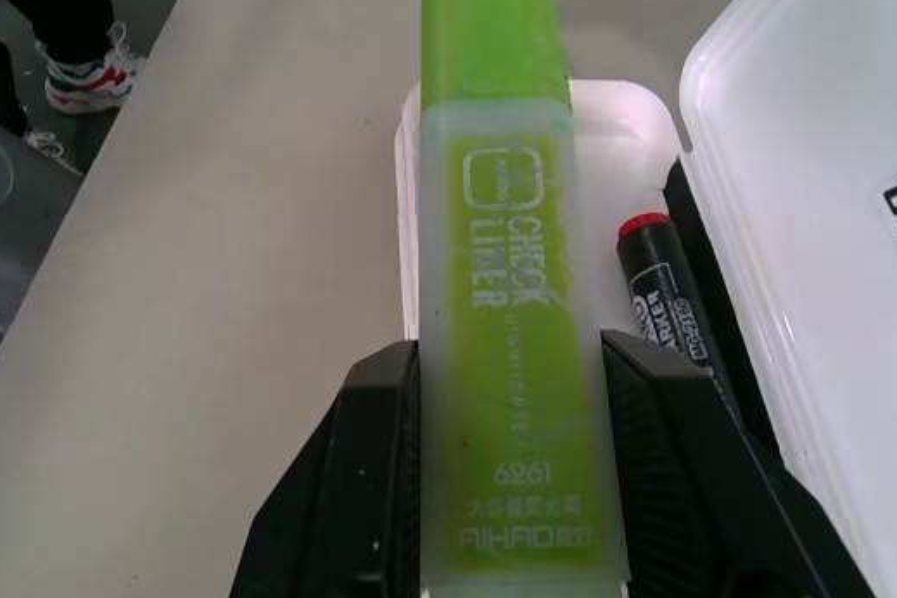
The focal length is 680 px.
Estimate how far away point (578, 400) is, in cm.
8.6
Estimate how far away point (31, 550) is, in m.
0.146
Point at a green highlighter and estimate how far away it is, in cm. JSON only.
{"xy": [522, 538], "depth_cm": 8.0}
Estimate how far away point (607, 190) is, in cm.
21.2
